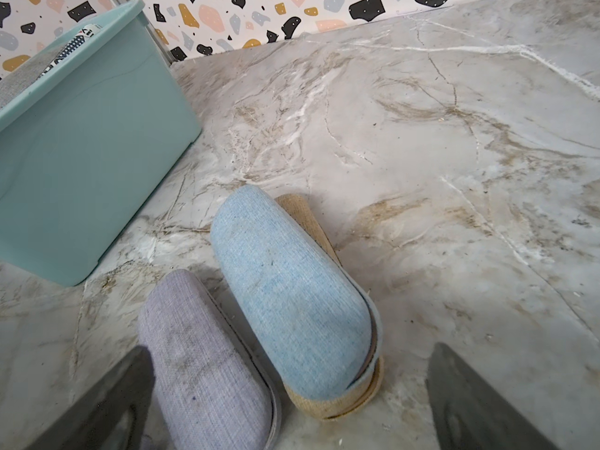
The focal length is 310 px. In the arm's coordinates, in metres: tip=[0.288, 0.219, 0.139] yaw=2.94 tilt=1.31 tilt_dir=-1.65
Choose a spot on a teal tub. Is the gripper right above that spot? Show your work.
Teal tub: pixel (31, 181)
Spot straight below the gripper: (380, 443)
Offset right in the picture ≈ -0.278 m
Offset up in the picture ≈ 0.188 m
Picture right, in the arm's axes = (cos(yaw), sin(yaw)) = (cos(2.94), sin(2.94)) = (-0.980, 0.200)
Picture up, in the arm's axes = (-sin(yaw), cos(yaw)) = (-0.200, -0.980)
Move = offset right × picture right + offset up × picture up = -0.278 × (-0.980, 0.200) + 0.188 × (-0.200, -0.980) = (0.235, -0.240) m
Target = tip + move = (0.288, 0.219) + (0.235, -0.240) = (0.523, -0.021) m
Length of the move = √(0.235² + (-0.240)²) = 0.336 m
Lined up (within 0.02 m)? 0.336 ≥ 0.02, so no
